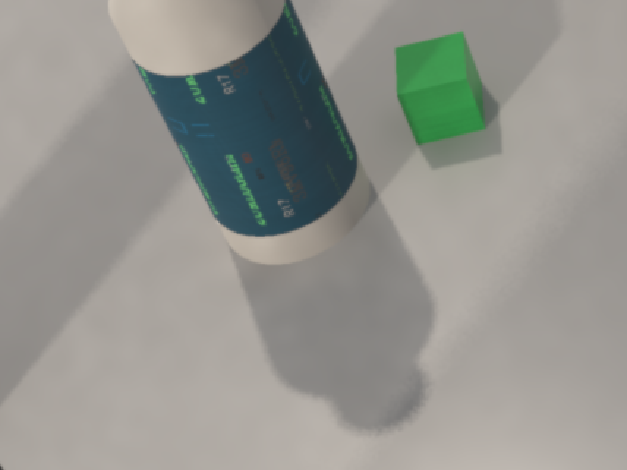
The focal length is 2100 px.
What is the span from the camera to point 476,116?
76.7cm

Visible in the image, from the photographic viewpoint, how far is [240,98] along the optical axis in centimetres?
70.2

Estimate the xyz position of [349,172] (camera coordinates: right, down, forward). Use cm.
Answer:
(1.3, -2.3, 75.0)

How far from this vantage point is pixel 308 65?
71.9 cm

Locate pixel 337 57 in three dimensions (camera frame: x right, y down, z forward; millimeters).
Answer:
(10, -70, 827)

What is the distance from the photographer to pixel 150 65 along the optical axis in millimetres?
698

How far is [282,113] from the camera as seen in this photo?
0.713 metres

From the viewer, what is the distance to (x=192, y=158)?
73.1cm

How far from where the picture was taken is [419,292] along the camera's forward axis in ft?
2.384

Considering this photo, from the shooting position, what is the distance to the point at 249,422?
711 millimetres
